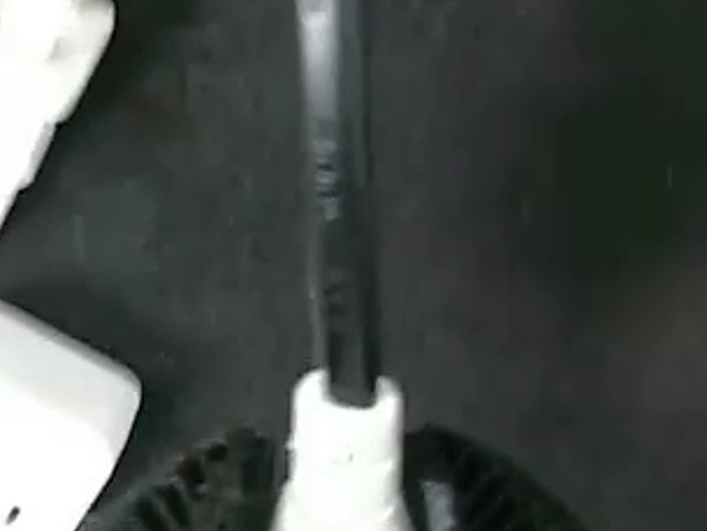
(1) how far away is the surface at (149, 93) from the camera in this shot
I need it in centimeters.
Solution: 14.3 cm
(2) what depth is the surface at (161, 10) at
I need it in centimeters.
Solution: 13.8 cm
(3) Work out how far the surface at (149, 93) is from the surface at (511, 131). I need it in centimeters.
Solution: 4.9 cm
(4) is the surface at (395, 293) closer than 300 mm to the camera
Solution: Yes
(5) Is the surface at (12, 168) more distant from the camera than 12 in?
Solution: No
